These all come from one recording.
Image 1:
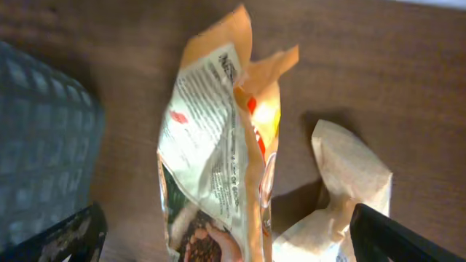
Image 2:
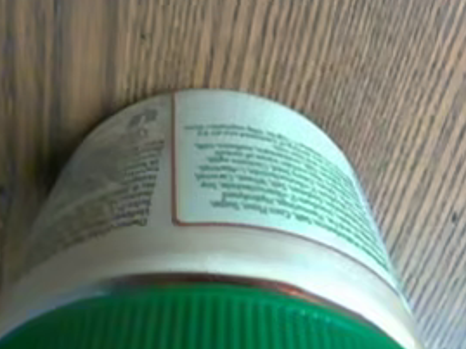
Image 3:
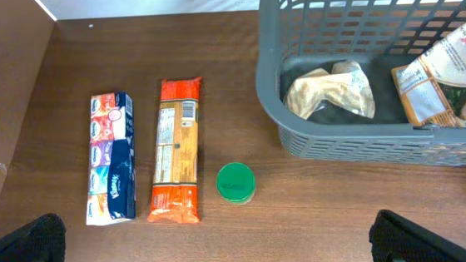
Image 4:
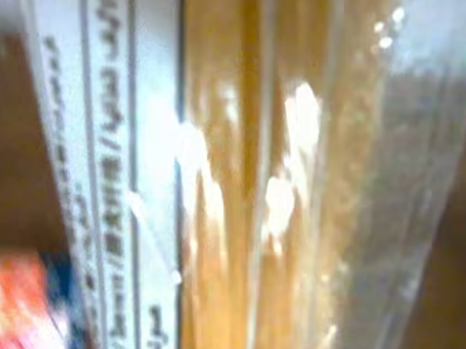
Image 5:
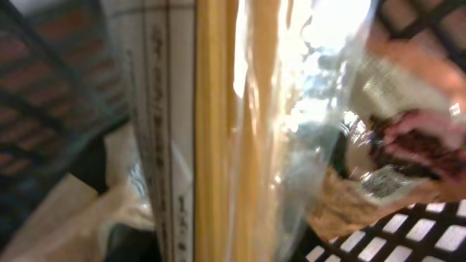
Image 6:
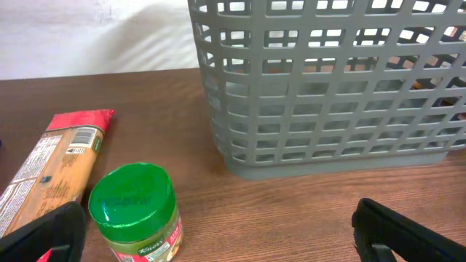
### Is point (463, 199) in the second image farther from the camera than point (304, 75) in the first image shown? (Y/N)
N.

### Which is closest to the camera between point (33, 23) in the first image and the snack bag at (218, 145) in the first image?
snack bag at (218, 145) in the first image

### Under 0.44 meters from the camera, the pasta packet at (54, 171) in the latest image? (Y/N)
Y.

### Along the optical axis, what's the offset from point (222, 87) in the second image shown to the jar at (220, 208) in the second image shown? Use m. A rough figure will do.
-0.04

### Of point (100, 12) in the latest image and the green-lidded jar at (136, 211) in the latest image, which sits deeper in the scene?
point (100, 12) in the latest image

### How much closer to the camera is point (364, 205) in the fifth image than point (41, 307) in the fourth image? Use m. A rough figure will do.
0.11

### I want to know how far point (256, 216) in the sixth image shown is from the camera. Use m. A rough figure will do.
0.27

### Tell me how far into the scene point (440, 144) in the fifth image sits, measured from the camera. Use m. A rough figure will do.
0.15

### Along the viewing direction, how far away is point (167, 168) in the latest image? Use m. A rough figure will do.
0.33

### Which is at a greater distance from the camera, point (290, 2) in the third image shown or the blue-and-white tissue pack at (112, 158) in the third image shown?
blue-and-white tissue pack at (112, 158) in the third image shown

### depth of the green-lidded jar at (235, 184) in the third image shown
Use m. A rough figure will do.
0.45

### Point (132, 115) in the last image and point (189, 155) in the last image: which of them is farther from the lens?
point (132, 115) in the last image

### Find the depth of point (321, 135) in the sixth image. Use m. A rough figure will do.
0.25

